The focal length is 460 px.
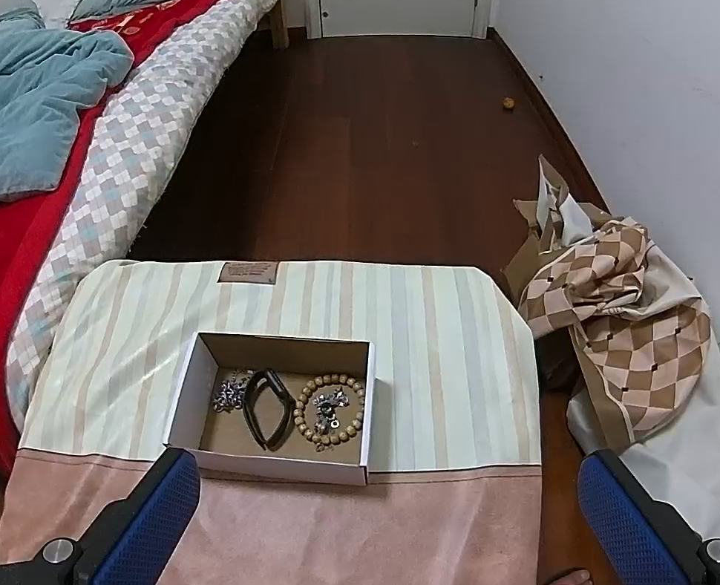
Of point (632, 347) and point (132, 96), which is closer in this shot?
point (632, 347)

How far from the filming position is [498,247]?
1.186m

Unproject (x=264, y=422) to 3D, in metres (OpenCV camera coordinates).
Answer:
(-0.097, 0.128, 0.439)

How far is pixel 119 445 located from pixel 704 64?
1.155 m

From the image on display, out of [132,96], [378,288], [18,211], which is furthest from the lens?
[132,96]

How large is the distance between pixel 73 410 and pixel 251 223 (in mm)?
878

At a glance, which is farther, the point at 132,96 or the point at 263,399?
the point at 132,96

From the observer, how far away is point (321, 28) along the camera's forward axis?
207.7cm

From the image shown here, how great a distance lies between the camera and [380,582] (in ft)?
1.120

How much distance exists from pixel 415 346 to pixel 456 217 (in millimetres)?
837

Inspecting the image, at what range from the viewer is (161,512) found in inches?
3.43

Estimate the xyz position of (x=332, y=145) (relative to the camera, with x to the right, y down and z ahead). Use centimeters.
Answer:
(-9.7, -49.5, 148.2)

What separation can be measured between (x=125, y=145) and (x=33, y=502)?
0.619 metres

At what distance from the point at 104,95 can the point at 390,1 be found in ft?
5.508

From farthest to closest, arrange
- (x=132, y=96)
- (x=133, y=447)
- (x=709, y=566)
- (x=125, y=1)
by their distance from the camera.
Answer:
(x=125, y=1) > (x=132, y=96) > (x=133, y=447) > (x=709, y=566)

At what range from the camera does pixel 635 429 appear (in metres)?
0.632

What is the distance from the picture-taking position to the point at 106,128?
0.751 meters

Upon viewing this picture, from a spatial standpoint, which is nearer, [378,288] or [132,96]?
[378,288]

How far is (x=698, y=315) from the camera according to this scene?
0.634m

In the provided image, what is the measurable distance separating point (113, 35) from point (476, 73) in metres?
1.508

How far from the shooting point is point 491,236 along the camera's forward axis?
1211mm

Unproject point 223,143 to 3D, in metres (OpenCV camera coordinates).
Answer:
(-0.485, -0.530, 1.518)

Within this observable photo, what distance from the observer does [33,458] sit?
1.330ft
